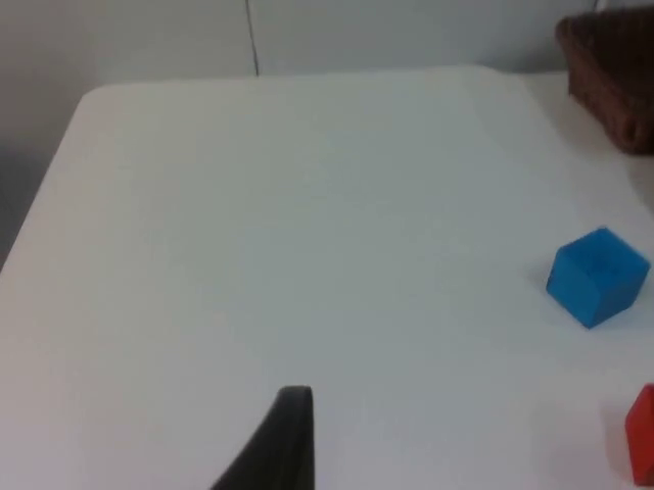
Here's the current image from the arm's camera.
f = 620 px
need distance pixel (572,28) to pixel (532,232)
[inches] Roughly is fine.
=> approx 10 in
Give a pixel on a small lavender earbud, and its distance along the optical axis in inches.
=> I can't answer that: there isn't a small lavender earbud in the photo.
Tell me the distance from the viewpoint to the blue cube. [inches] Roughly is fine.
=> The blue cube sits about 19 in away.
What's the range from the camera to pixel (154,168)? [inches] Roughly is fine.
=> 26 in from the camera.
